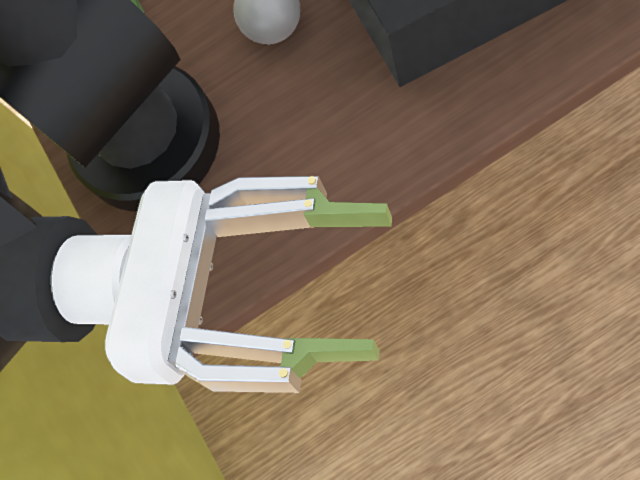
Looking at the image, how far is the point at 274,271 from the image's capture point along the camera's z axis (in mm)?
659

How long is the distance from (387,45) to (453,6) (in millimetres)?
58

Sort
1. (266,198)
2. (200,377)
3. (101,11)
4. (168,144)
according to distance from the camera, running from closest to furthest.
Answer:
(200,377) < (266,198) < (101,11) < (168,144)

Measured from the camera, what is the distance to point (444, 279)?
1.348m

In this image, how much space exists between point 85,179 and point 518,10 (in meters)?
0.376

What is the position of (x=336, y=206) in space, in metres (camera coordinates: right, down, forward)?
(0.009, -0.018, 0.453)

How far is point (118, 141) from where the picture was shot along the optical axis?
24.79 inches

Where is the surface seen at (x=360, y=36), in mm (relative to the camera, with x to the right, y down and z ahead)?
(35, -175, 710)

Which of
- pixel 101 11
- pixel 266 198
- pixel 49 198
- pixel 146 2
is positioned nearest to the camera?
pixel 266 198

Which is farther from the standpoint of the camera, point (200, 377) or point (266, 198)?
point (266, 198)

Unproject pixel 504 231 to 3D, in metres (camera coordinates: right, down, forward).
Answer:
(0.301, -0.014, 1.353)

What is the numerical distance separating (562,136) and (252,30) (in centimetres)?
83.4

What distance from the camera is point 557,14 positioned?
26.78 inches

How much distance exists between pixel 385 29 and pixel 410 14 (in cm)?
2.1

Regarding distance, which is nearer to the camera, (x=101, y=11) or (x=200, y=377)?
(x=200, y=377)

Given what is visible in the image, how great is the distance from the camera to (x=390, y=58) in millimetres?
657

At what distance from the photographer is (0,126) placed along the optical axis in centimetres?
135.1

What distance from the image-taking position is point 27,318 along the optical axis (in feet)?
1.512

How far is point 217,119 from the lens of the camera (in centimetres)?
70.5

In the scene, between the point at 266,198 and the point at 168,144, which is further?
the point at 168,144

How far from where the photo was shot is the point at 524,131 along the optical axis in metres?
0.661

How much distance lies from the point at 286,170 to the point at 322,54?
11.0 centimetres

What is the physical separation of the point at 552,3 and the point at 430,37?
4.56 inches
